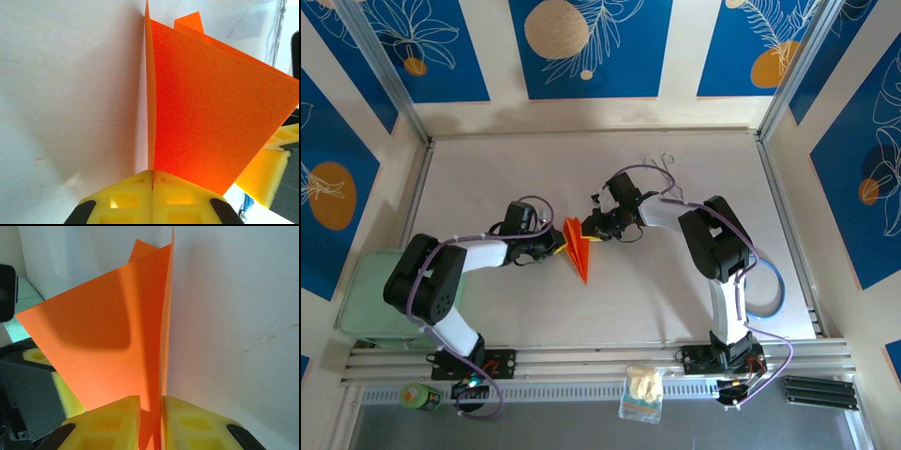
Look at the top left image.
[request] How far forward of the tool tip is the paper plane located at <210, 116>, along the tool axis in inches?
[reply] 0.9
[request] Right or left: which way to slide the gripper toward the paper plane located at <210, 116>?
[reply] right
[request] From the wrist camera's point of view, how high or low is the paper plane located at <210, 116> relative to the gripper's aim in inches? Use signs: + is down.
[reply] -1.0
